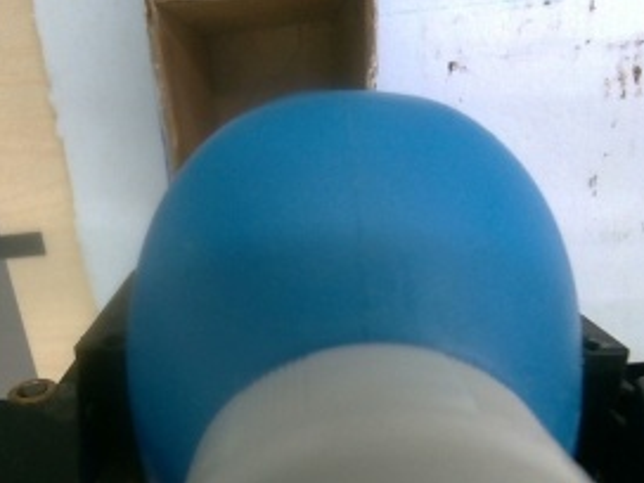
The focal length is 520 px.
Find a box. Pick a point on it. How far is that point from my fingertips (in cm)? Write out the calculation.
Where the fingertips would meet: at (316, 311), depth ≈ 11.4 cm
Box: at (249, 46), depth ≈ 37.3 cm
Ahead = object depth - fingertip depth = 37.3 - 11.4 = 25.9 cm
Right of the fingertips ≈ -2.6 cm
Down from the fingertips ≈ -17.6 cm
Straight-line distance = √(ahead² + right² + down²) = √(25.9² + (-2.6)² + (-17.6)²) = 31.4 cm
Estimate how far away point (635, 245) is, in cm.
41.3
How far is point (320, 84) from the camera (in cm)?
37.9
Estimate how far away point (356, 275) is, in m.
0.073
